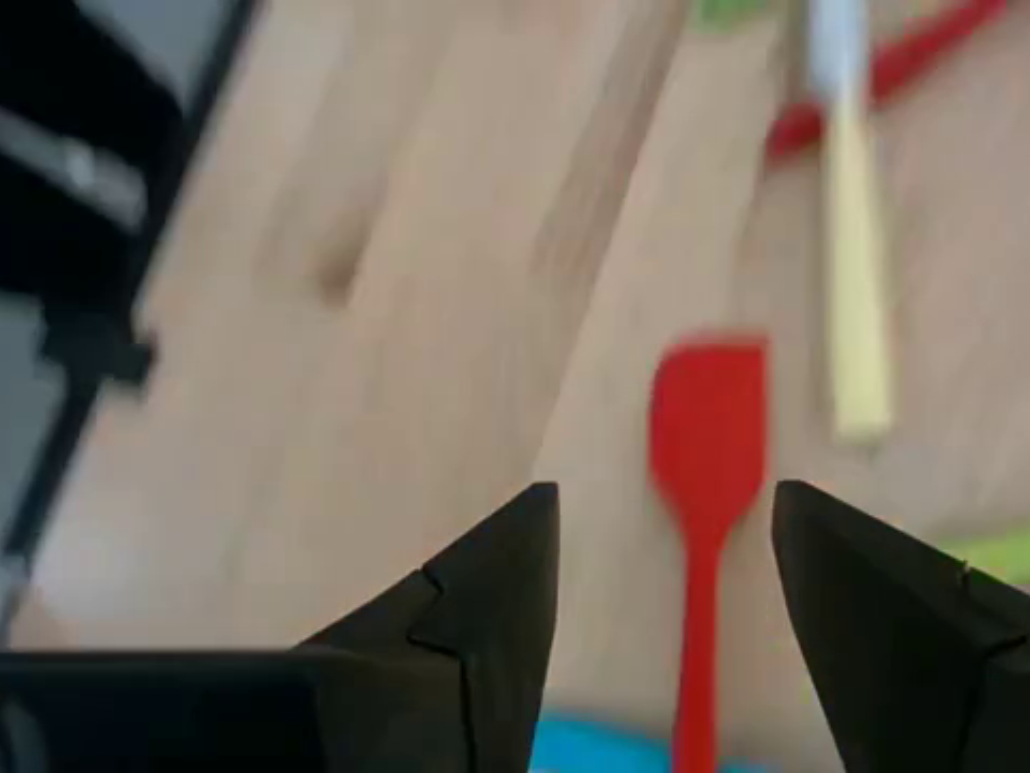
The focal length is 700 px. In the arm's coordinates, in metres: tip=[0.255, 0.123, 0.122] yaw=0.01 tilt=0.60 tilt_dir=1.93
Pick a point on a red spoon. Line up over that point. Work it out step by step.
Red spoon: pixel (711, 374)
Where the gripper would land: (714, 524)
Error right in the image ≈ 0.000 m
Error up in the image ≈ 0.050 m
Image right, in the arm's axes = (cos(yaw), sin(yaw)) = (cos(0.01), sin(0.01)) = (1.000, 0.010)
Image up, in the arm's axes = (-sin(yaw), cos(yaw)) = (-0.010, 1.000)
Move = error right * image right + error up * image up = 0.000 * (1.000, 0.010) + 0.050 * (-0.010, 1.000) = (-0.001, 0.050) m
Target = tip + move = (0.255, 0.123) + (-0.001, 0.050) = (0.254, 0.173) m
Distance to move = sqrt((-0.001)^2 + 0.050^2) = 0.050 m
Lined up already (within 0.02 m)? 0.050 >= 0.02, so no
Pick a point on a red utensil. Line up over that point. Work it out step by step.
Red utensil: pixel (910, 54)
Where the gripper would land: (714, 524)
Error right in the image ≈ 0.071 m
Error up in the image ≈ 0.154 m
Image right, in the arm's axes = (cos(yaw), sin(yaw)) = (cos(0.01), sin(0.01)) = (1.000, 0.010)
Image up, in the arm's axes = (-sin(yaw), cos(yaw)) = (-0.010, 1.000)
Move = error right * image right + error up * image up = 0.071 * (1.000, 0.010) + 0.154 * (-0.010, 1.000) = (0.069, 0.155) m
Target = tip + move = (0.255, 0.123) + (0.069, 0.155) = (0.324, 0.278) m
Distance to move = sqrt(0.069^2 + 0.155^2) = 0.170 m
Lined up already (within 0.02 m)? 0.170 >= 0.02, so no
